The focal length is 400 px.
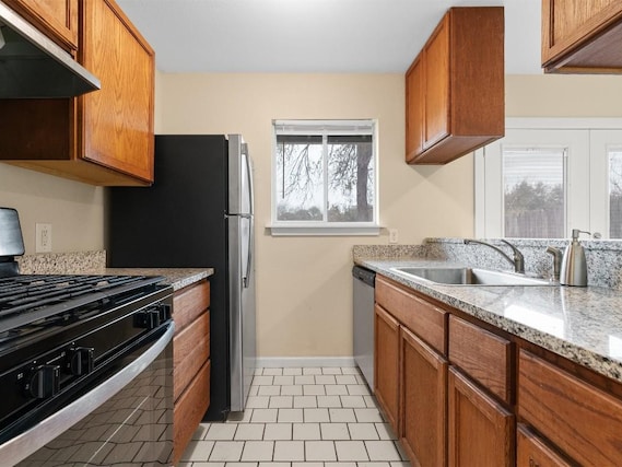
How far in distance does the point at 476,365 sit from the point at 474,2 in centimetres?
205

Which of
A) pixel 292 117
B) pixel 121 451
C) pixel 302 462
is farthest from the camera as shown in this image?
pixel 292 117

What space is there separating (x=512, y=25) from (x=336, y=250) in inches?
73.9

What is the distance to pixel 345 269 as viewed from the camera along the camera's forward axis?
318 centimetres

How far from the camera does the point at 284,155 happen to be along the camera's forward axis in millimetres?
3244

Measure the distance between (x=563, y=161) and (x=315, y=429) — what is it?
8.97 feet

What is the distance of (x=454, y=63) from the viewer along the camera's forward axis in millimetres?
2285

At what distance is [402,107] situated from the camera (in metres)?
3.19

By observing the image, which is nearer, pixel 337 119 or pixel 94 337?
pixel 94 337

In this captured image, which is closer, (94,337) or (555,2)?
(94,337)

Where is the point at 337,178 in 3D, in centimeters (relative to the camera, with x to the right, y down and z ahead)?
(21, -45, 330)

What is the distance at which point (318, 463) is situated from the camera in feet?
5.96

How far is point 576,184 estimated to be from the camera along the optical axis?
3143mm

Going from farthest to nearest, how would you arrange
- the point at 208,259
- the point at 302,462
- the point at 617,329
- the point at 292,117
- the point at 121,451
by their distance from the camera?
the point at 292,117, the point at 208,259, the point at 302,462, the point at 121,451, the point at 617,329

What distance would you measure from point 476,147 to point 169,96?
2287 millimetres

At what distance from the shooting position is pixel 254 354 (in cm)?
277

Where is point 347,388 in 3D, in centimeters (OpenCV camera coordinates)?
(24, 105, 270)

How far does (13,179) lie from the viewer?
5.09 ft

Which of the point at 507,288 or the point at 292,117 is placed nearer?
the point at 507,288

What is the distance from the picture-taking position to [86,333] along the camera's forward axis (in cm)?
84

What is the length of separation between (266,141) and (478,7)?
165 centimetres

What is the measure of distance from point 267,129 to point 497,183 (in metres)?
1.86

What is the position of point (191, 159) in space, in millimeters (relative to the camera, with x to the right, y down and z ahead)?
(-663, -413, 2195)
